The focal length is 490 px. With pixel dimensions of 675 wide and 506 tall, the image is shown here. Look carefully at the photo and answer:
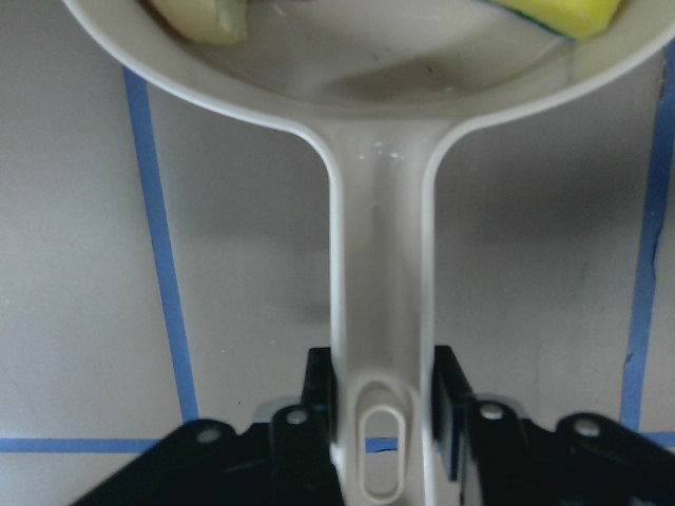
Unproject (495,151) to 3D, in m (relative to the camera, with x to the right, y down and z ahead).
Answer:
(0.069, -0.046, 0.227)

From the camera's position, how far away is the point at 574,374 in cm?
25.6

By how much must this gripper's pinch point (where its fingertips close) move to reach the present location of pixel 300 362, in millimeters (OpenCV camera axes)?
(-36, 21, 104)

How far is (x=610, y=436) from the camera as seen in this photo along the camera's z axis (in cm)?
10.0

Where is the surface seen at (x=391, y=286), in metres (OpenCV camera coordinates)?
(0.014, 0.011, 0.151)

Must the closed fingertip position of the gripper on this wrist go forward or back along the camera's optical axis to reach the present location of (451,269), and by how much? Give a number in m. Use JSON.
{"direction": "forward", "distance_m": 0.085}

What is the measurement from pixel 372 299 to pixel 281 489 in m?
0.08

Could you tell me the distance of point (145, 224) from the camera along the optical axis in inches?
9.73

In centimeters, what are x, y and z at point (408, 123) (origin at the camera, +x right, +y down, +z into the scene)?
(1.9, -3.8, 14.6)

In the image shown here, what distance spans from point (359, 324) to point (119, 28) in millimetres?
119

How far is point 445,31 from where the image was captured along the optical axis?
0.19m

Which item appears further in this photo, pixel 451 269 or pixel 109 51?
pixel 451 269

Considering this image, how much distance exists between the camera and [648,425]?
26.2 centimetres

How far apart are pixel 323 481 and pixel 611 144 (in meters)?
0.21

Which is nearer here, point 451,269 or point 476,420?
point 476,420

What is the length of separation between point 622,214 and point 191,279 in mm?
214

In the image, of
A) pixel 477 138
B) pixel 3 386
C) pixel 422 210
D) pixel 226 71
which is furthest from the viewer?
pixel 3 386

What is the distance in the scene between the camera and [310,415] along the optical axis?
110mm

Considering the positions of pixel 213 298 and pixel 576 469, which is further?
pixel 213 298

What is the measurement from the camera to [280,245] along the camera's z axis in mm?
246

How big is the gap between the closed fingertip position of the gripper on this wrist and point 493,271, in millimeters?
108

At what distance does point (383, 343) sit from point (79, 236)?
0.18 meters

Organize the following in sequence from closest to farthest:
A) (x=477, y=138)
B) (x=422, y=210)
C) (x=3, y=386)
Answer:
1. (x=422, y=210)
2. (x=477, y=138)
3. (x=3, y=386)

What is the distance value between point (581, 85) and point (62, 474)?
13.26 inches

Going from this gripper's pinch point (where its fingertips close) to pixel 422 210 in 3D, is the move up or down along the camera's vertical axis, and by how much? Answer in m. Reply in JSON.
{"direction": "up", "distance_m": 0.051}

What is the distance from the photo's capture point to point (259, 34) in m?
0.19

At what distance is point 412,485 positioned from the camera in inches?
5.82
